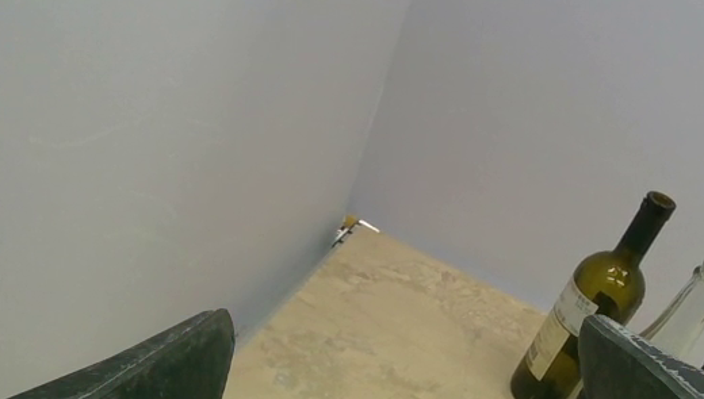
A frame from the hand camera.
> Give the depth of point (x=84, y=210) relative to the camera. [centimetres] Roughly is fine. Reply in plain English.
From the viewpoint of this photo, point (x=84, y=210) is 40 centimetres away.
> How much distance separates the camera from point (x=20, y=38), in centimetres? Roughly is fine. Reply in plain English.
From where the picture was taken, point (x=20, y=38) is about 31 centimetres away.
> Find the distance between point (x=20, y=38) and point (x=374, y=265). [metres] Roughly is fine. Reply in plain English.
A straight line from point (x=20, y=38) to point (x=374, y=265) would be 0.56 metres long.
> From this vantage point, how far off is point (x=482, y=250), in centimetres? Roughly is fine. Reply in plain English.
From the lens, point (x=482, y=250) is about 83 centimetres away.
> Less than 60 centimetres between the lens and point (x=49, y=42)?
Yes.
